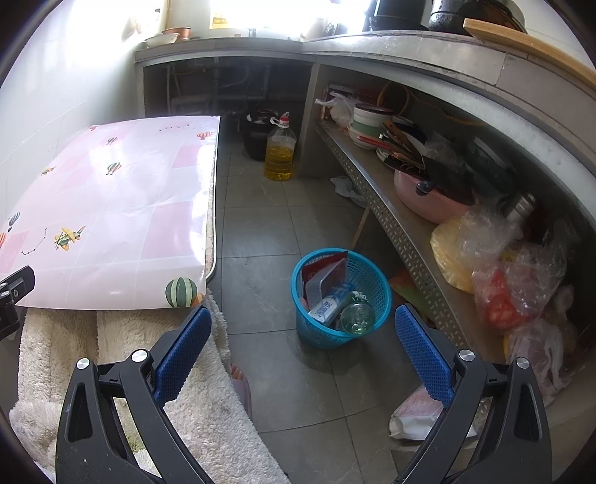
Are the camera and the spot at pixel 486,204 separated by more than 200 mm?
Yes
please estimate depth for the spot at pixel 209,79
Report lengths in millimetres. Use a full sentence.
The distance between the lens and the spot at pixel 209,79 is 1157 mm.
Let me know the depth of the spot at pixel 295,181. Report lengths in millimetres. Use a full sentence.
Looking through the camera, the spot at pixel 295,181 is about 1219 mm away.
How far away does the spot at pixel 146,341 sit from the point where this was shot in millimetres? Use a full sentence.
Seen from the camera, the spot at pixel 146,341 lies at a depth of 156 mm.
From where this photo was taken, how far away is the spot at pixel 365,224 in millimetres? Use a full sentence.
The spot at pixel 365,224 sits 712 mm from the camera.
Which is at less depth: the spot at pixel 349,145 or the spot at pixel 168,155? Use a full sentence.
Between the spot at pixel 349,145 and the spot at pixel 168,155, the lens is nearest to the spot at pixel 168,155.
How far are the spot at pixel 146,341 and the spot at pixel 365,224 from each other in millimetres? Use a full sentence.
Measured in 3D, the distance from the spot at pixel 146,341 to the spot at pixel 365,224 is 667 mm.
